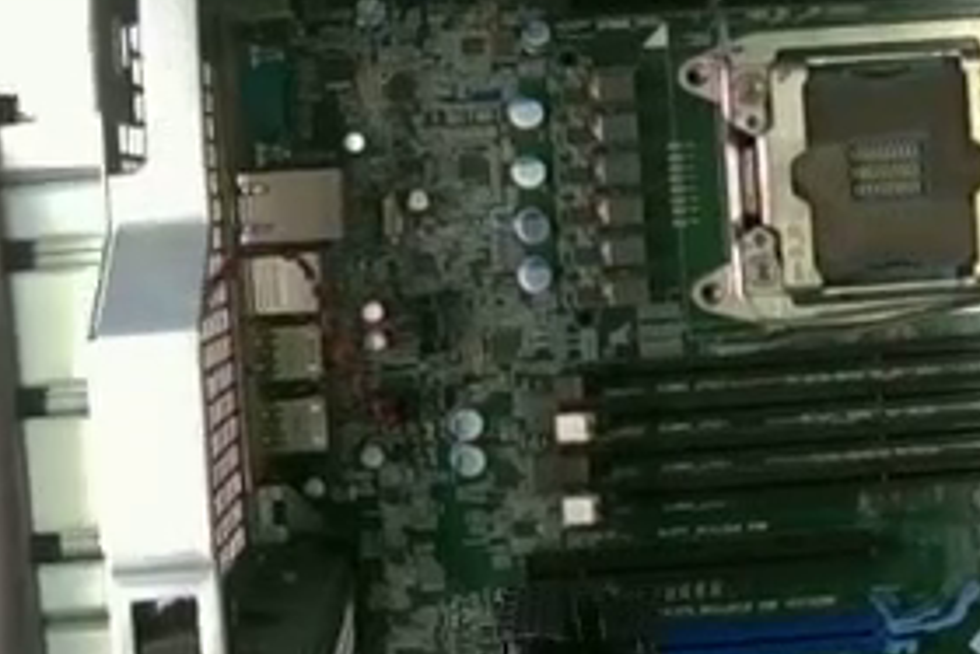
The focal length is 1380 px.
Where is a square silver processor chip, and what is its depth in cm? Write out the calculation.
Location: (887, 141)
Opposite edges: (874, 24), (893, 318)
Apparent size = √((893 - 874)² + (318 - 24)²) = 295 px
Actual size ≈ 7.6 cm
Depth = focal length · actual size / apparent size = 1380 · 7.6 / 295 = 35.6 cm
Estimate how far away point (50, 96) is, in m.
0.373
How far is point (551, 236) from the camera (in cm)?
35.5
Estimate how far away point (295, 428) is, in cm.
33.9
